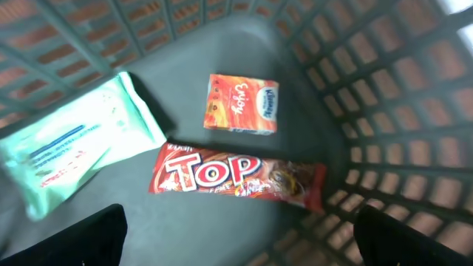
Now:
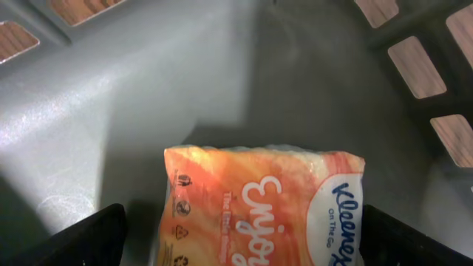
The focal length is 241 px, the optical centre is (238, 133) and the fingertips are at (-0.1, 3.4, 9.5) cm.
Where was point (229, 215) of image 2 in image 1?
[231, 93]
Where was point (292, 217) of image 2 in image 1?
[251, 96]
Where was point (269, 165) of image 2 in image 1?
[244, 80]
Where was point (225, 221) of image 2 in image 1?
[229, 95]
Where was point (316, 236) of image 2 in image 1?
[259, 103]
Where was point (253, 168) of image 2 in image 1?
[239, 80]
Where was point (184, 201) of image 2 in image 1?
[217, 88]
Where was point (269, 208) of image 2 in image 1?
[243, 92]
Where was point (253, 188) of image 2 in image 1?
[238, 86]
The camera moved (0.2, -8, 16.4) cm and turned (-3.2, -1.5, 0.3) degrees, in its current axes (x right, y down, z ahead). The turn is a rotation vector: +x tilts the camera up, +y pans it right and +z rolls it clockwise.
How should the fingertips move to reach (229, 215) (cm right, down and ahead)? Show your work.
Match in image 1: (231, 93)
Lens distortion: small
Without the rotation = (231, 93) rotated by (3.2, 1.5, -0.3) degrees = (237, 79)
Parallax in y = 79 - 215 = -136 px
Pixels from centre = 79 - 133 = -54 px
Depth = (focal length × move down - pixels from centre × move ahead) / parallax = (241 × (-8) - (-54) × 16.4) / (-136) = (-1928 - (-885.6)) / (-136) = -1042.4 / (-136) = 7.7 cm
Right of the camera = (x - centre x) × depth / focal length = (229 - 238) × 7.7 / 241 = -0.3 cm
Down from the camera = (y - centre y) × depth / focal length = (215 - 133) × 7.7 / 241 = 2.6 cm
Offset = (right, down, depth) - fingertips = (-0.3, 2.6, 7.7) - (-0.1, 3.4, 9.5) = (-0.2, -0.8, -1.8) cm
Between the fingers? maybe
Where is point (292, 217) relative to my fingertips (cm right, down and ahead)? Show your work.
Match in image 1: (251, 96)
Lens distortion: small
Without the rotation = (251, 96) rotated by (3.2, 1.5, -0.3) degrees = (257, 82)
Parallax in y = 82 - 217 = -135 px
Pixels from centre = 82 - 133 = -51 px
Depth = (focal length × move down - pixels from centre × move ahead) / parallax = (241 × (-8) - (-51) × 16.4) / (-135) = (-1928 - (-836.4)) / (-135) = -1091.6 / (-135) = 8.1 cm
Right of the camera = (x - centre x) × depth / focal length = (292 - 238) × 8.1 / 241 = 1.8 cm
Down from the camera = (y - centre y) × depth / focal length = (217 - 133) × 8.1 / 241 = 2.8 cm
Offset = (right, down, depth) - fingertips = (1.8, 2.8, 8.1) - (-0.1, 3.4, 9.5) = (1.9, -0.6, -1.4) cm
Between the fingers? maybe
